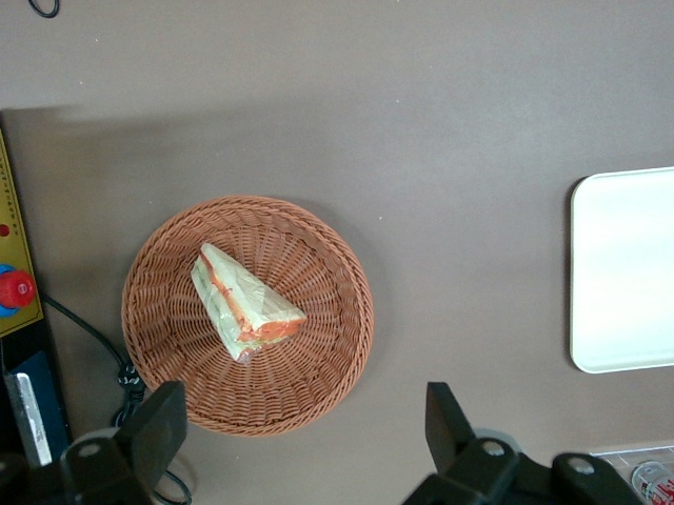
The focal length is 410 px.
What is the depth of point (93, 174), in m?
0.495
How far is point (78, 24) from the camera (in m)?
0.467
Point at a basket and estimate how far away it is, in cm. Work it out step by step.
Location: (316, 368)
Endpoints: (151, 236), (347, 394)
Span in the image = sqrt((347 - 151)**2 + (394 - 236)**2) = 252 px
True span ~ 29.3 cm
Distance from the camera = focal length * true span / span in the image = 410 * 29.3 / 252 = 47.7 cm
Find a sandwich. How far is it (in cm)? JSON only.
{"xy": [244, 305], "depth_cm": 41.3}
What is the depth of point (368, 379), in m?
0.550
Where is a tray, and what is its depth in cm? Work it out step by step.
Location: (623, 268)
Endpoints: (621, 172), (621, 370)
Span in the image = 370 - 172 = 198 px
True span ~ 26.7 cm
Distance from the camera = focal length * true span / span in the image = 410 * 26.7 / 198 = 55.3 cm
